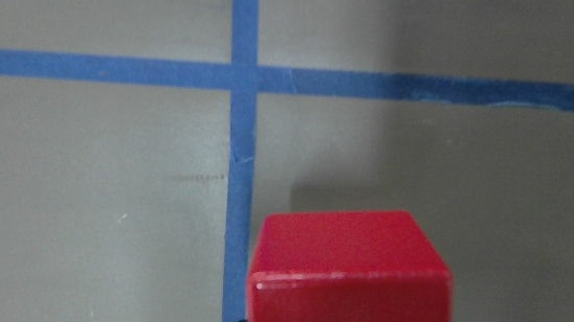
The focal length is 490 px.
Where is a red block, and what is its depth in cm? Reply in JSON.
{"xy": [350, 288], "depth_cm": 11.0}
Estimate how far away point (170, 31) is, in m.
0.185
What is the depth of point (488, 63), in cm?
18.1
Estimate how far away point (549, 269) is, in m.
0.194
